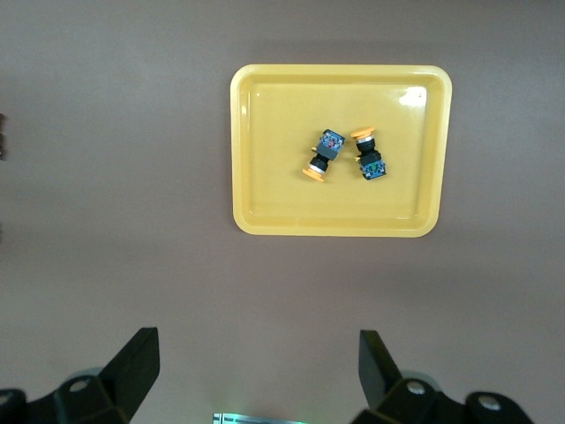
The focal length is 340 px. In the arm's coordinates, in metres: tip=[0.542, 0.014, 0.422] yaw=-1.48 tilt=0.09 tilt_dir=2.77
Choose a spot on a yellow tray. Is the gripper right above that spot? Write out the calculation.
Yellow tray: pixel (283, 103)
Spot straight below the gripper: (286, 198)
Error right in the image ≈ -0.002 m
Error up in the image ≈ 0.154 m
Image right, in the arm's axes = (cos(yaw), sin(yaw)) = (cos(-1.48), sin(-1.48)) = (0.091, -0.996)
Image up, in the arm's axes = (-sin(yaw), cos(yaw)) = (0.996, 0.091)
Move = error right * image right + error up * image up = -0.002 * (0.091, -0.996) + 0.154 * (0.996, 0.091) = (0.153, 0.016) m
Goal = tip + move = (0.542, 0.014) + (0.153, 0.016) = (0.695, 0.030) m
Length of the move = sqrt(0.153^2 + 0.016^2) = 0.154 m
Lined up (within 0.02 m)? 0.154 >= 0.02, so no
